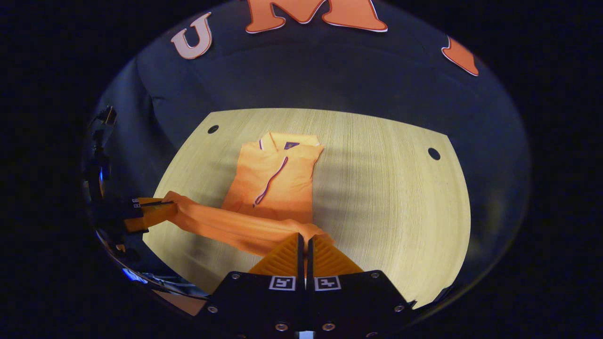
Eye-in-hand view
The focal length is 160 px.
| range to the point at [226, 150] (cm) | 46.0 |
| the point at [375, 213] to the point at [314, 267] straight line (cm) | 26.6 |
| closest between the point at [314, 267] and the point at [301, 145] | point at [314, 267] |
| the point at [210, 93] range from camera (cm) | 50.3 |
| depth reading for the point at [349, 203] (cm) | 32.2 |
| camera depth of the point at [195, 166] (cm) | 44.0 |
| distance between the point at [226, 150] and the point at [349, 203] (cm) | 42.0 |
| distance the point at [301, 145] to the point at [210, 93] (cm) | 53.6 |
